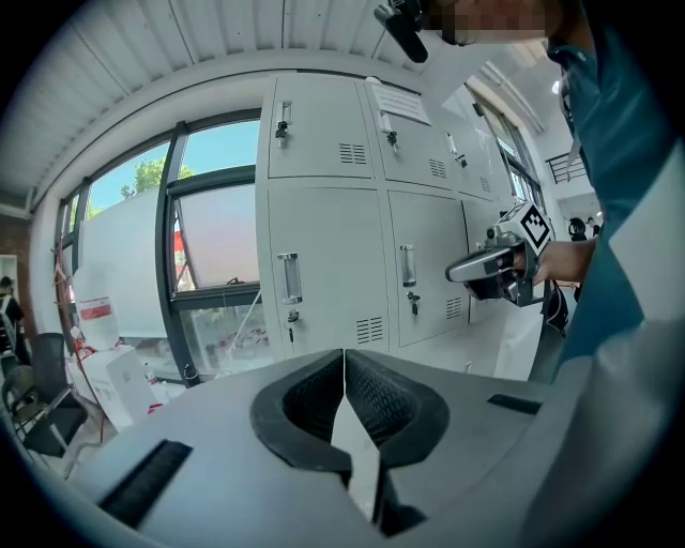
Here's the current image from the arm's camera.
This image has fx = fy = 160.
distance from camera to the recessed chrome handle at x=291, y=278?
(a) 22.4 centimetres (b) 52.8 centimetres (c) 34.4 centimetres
c
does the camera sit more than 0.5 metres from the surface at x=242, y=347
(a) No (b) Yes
b
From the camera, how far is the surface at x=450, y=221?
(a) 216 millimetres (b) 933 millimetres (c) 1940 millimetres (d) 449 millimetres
d
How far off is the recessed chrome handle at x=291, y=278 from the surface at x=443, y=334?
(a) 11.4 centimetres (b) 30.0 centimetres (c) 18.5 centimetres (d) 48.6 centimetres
d
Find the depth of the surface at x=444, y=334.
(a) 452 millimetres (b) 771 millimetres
a
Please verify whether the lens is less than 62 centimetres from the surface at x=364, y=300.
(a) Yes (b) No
a
